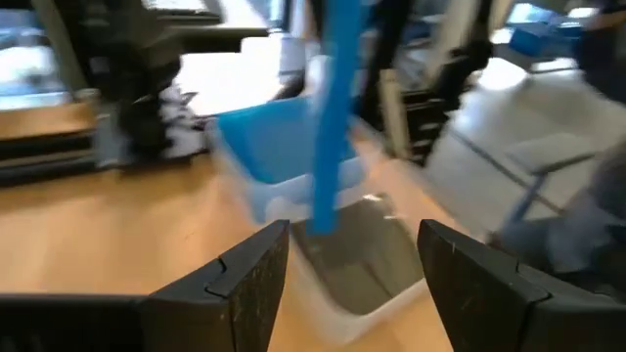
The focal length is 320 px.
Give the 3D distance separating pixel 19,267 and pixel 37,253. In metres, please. Roughly 0.017 m.
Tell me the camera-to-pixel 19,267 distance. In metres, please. It's about 0.298 m away.
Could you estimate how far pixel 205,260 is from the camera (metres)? 0.338 m from the camera.
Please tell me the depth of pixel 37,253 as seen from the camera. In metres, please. 0.310 m from the camera.
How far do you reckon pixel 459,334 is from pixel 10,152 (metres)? Looks like 0.512 m.
